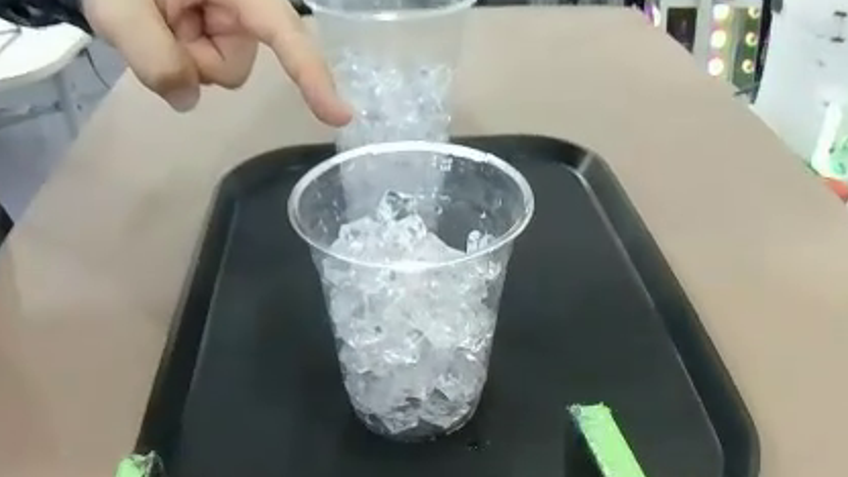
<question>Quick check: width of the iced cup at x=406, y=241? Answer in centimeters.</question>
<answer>7.3 cm</answer>
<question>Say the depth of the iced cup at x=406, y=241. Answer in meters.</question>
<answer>0.297 m</answer>
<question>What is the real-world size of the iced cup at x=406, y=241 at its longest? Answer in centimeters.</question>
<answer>11.6 cm</answer>
